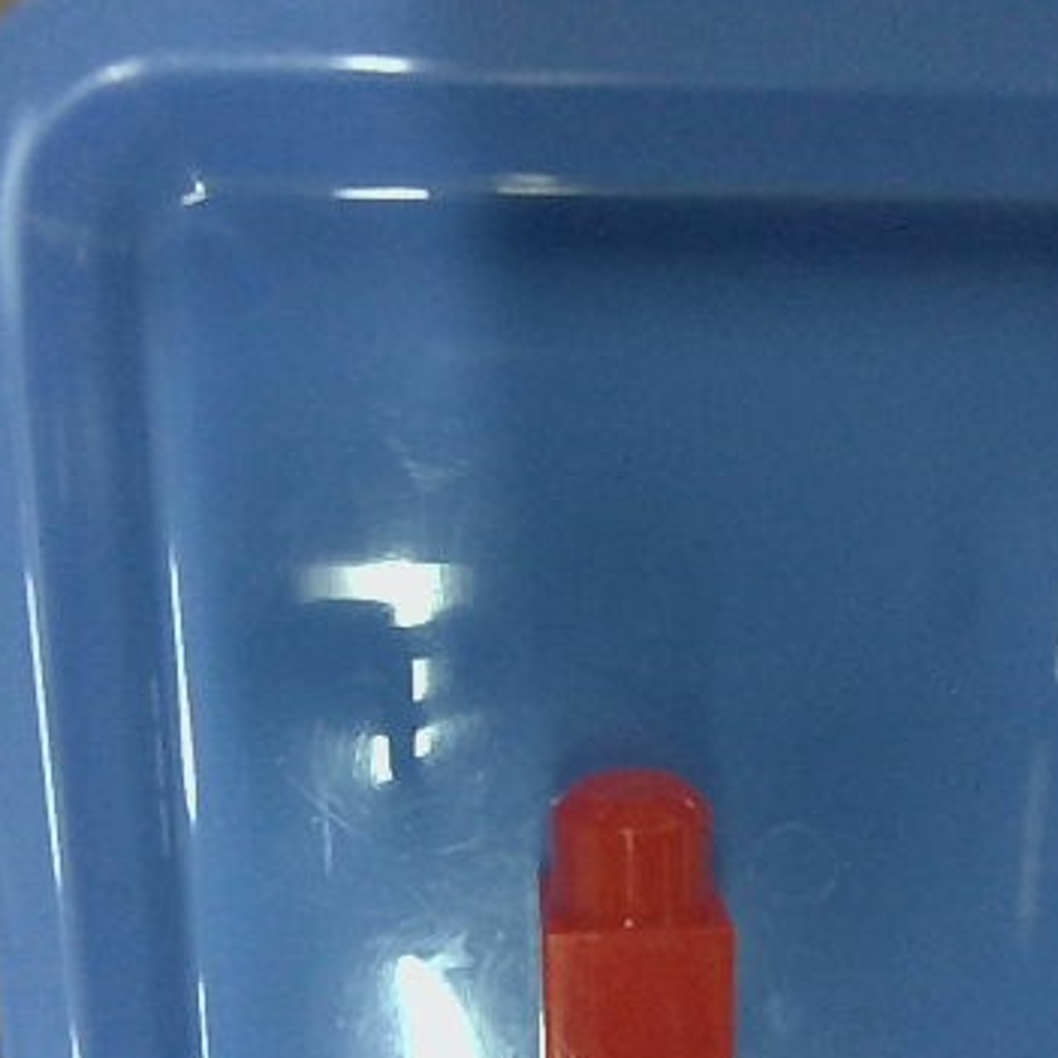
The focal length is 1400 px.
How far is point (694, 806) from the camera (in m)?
0.237
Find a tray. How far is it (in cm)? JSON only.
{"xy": [91, 598], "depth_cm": 22.7}
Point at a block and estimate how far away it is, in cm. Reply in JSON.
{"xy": [637, 966], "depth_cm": 22.6}
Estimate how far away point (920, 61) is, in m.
0.198
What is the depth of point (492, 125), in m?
0.211
